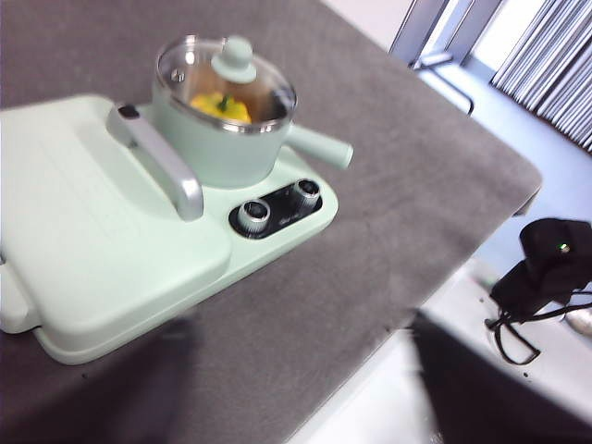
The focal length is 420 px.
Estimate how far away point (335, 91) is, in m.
0.839
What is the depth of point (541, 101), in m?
3.269
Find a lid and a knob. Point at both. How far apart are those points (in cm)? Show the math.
Lid: pixel (215, 80), depth ≈ 44.6 cm
Knob: pixel (253, 212), depth ≈ 45.5 cm
Difference across the image ≈ 14.4 cm
Depth difference = 45.5 − 44.6 = 0.9 cm
Straight-line distance = √(difference across the image² + depth difference²) = √(14.4² + 0.9²) = 14.4 cm
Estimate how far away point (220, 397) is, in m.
0.387
